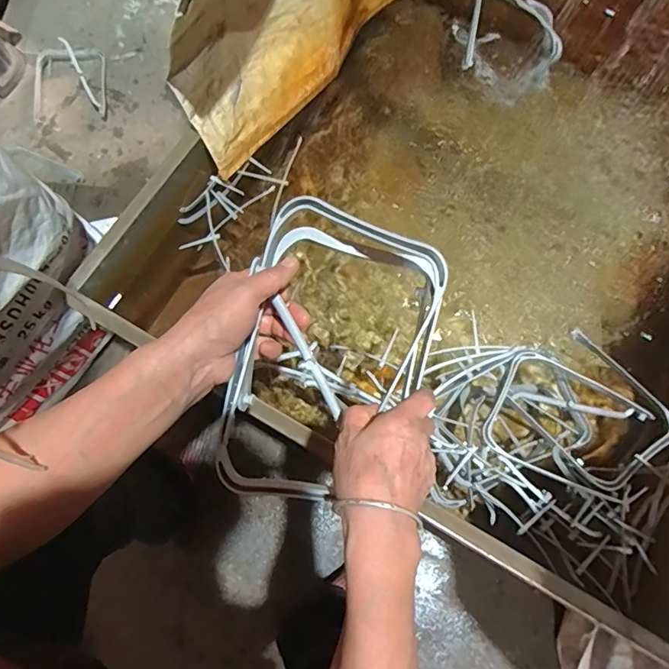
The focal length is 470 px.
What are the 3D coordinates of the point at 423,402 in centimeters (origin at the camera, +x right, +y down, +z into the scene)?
(7.0, 5.5, 37.7)

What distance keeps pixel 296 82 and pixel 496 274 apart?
447 millimetres

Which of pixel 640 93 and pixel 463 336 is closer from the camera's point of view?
pixel 463 336

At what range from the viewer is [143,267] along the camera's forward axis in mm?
723

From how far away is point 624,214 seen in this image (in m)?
0.740

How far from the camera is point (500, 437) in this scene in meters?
0.773

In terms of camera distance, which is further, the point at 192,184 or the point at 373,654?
the point at 192,184

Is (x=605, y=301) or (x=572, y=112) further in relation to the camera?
(x=572, y=112)

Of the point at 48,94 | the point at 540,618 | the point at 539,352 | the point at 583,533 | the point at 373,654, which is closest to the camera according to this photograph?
the point at 373,654

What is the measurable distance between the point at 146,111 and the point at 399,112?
1.966 feet

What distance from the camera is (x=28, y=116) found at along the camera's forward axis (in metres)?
1.083

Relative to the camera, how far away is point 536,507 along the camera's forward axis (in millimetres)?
609

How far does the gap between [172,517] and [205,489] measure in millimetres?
186

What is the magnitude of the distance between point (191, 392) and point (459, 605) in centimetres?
63.1

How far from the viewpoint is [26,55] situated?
110.4 centimetres

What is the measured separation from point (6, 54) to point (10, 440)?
1146mm

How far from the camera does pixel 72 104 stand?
1.064 meters

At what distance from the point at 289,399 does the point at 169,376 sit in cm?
46.0

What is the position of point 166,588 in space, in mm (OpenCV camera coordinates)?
(-277, 419, 757)

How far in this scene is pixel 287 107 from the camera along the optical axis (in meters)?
0.790

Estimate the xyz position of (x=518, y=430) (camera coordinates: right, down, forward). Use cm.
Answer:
(29.9, 15.8, 77.6)

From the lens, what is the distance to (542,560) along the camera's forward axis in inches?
23.27

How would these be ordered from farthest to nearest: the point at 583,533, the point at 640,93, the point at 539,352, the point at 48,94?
the point at 48,94
the point at 640,93
the point at 539,352
the point at 583,533
